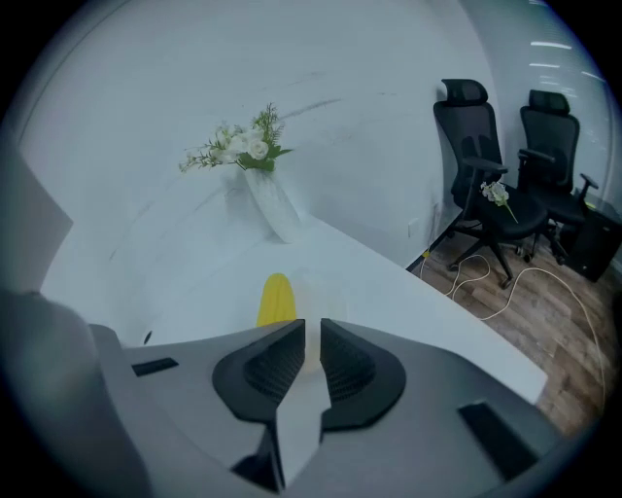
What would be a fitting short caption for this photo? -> Gripper at a white table with flowers
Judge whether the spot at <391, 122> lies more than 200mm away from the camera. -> Yes.
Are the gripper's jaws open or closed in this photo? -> The jaws look nearly closed, with a pale object between them.
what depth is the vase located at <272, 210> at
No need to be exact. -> 349mm.
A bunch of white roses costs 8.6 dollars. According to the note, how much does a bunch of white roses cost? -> 8.6 dollars
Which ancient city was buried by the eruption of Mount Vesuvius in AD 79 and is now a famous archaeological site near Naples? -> The city was Pompeii.
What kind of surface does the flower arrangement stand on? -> It stands on a plain white tabletop.
